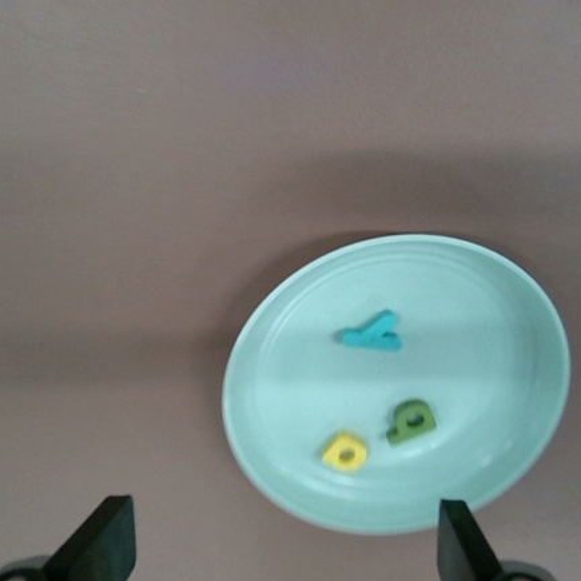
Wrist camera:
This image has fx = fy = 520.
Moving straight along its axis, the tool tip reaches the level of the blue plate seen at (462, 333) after 14.2 cm.
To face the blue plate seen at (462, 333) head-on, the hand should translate 9.2 cm to the right and 3.7 cm up.
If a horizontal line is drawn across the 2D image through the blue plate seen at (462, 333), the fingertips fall below it.
